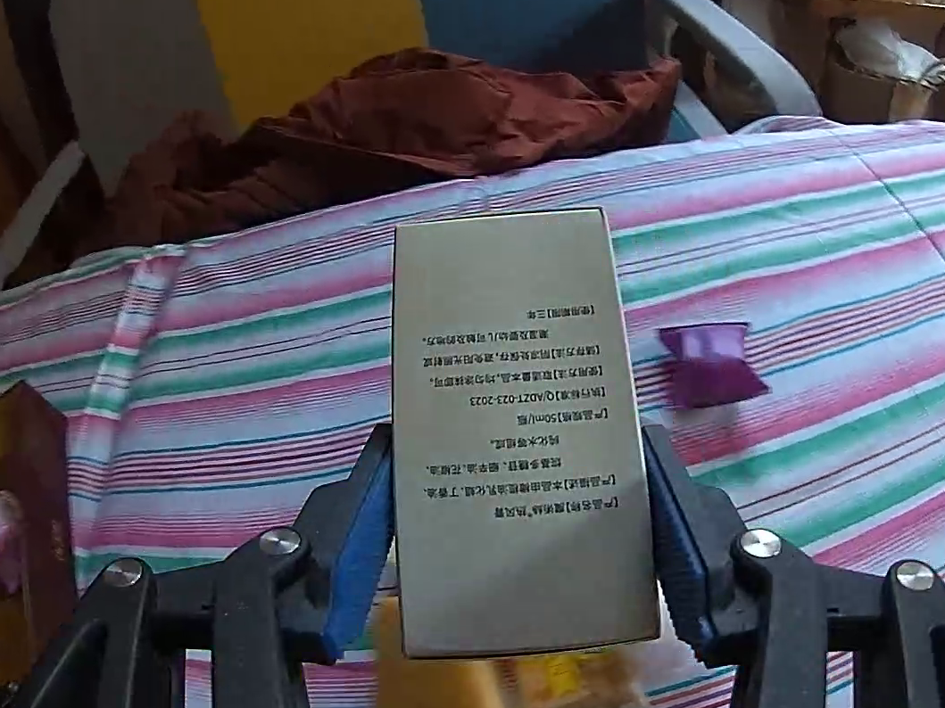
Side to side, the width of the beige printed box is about 5 cm.
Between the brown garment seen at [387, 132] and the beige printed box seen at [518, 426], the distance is 48 cm.
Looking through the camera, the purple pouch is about 28 cm away.
